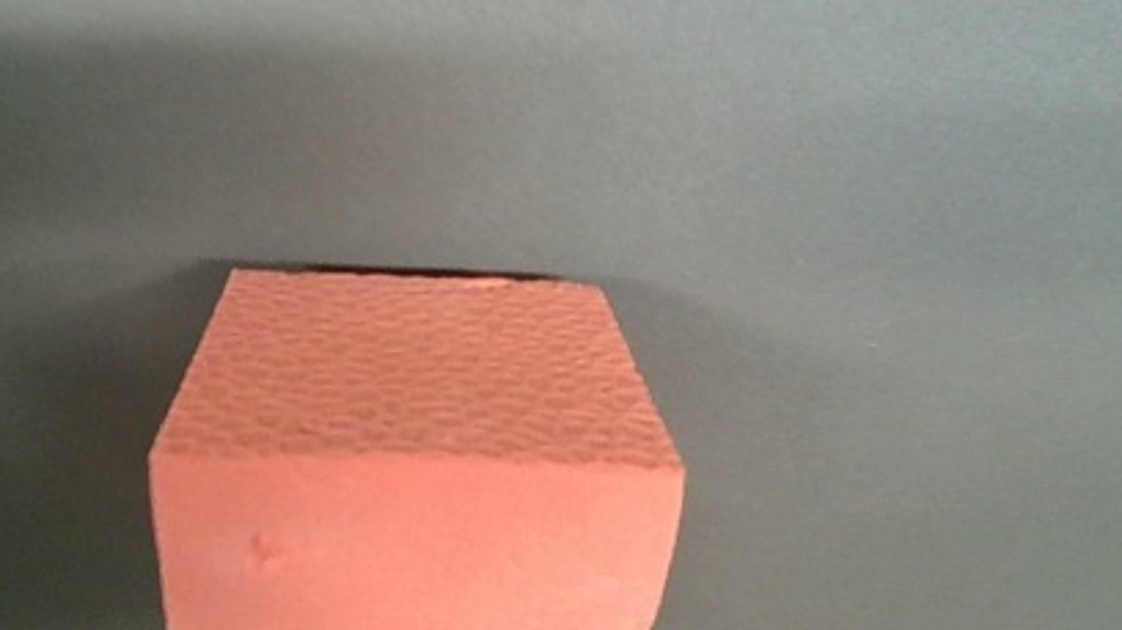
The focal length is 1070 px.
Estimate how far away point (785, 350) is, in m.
0.191
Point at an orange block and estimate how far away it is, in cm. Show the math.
Location: (413, 474)
Endpoints: (163, 579), (664, 579)
Size in the image = 664 − 163 = 501 px
Real size ≈ 5.6 cm
Distance from the camera = focal length × real size ÷ size in the image = 1070 × 5.6 ÷ 501 = 12.0 cm
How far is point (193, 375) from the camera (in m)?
0.127
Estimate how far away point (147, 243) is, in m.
0.182
